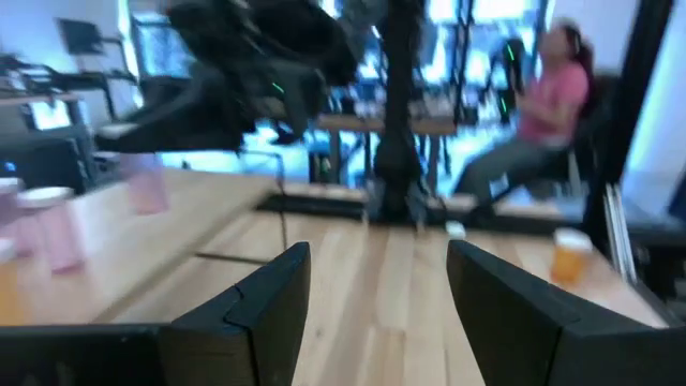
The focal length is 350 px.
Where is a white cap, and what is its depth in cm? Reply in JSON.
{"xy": [44, 197], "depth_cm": 24.6}
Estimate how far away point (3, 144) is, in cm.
259.7
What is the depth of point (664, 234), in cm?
63.1
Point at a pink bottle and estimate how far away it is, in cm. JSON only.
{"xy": [48, 226], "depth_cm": 25.5}
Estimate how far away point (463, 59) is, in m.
2.375
